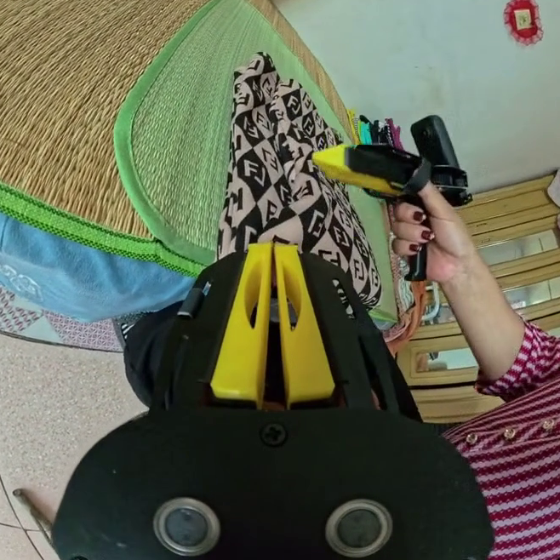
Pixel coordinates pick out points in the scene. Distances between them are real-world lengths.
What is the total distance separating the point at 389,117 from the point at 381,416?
148.5 cm

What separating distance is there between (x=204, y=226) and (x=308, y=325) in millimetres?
164

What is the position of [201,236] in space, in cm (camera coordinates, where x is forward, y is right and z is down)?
(20.5, -7.1, -3.9)

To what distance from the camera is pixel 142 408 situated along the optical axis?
631mm

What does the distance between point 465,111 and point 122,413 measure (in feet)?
6.808

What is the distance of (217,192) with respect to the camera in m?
0.231

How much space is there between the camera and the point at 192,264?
0.644 ft

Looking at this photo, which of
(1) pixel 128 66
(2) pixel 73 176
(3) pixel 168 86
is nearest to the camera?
(2) pixel 73 176

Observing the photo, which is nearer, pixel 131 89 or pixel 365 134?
pixel 131 89

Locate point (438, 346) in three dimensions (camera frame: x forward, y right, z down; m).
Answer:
(1.666, 1.288, 0.572)

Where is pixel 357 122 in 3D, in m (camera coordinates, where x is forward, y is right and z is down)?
(0.993, 0.397, -0.782)

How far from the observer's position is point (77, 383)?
1.590 ft

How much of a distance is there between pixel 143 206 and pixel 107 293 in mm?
84

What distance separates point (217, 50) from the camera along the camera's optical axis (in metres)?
0.255

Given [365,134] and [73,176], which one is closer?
[73,176]

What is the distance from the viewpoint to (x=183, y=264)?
0.188 m

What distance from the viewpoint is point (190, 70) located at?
209 millimetres

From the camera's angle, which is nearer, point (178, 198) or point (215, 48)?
point (178, 198)

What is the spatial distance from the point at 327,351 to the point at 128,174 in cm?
18.1

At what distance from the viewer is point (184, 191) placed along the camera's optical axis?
0.641 ft

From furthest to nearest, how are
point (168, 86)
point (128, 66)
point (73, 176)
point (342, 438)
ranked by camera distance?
point (168, 86) > point (128, 66) > point (73, 176) > point (342, 438)

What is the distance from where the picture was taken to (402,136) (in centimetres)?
117.2

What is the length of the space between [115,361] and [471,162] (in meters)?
2.271
